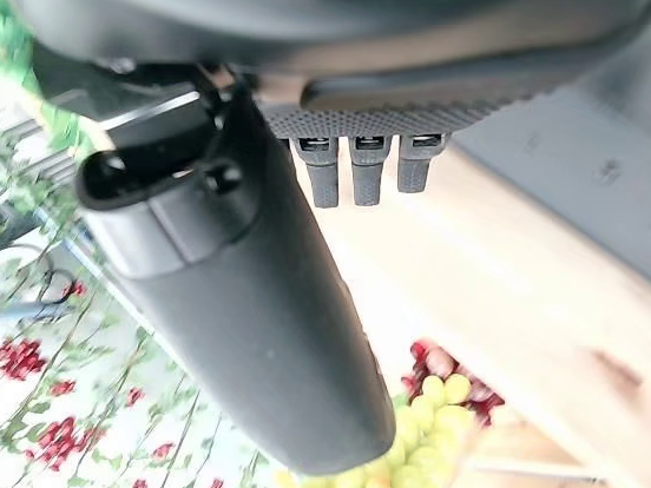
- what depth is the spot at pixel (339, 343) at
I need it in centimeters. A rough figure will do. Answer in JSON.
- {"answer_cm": 8}
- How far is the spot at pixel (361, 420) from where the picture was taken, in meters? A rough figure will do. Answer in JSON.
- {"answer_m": 0.09}
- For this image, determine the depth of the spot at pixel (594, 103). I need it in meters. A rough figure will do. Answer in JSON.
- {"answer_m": 0.24}
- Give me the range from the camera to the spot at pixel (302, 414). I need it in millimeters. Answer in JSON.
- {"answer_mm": 77}
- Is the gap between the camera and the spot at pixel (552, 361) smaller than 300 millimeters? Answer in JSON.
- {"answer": true}
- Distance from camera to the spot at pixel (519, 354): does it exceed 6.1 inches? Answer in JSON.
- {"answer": true}
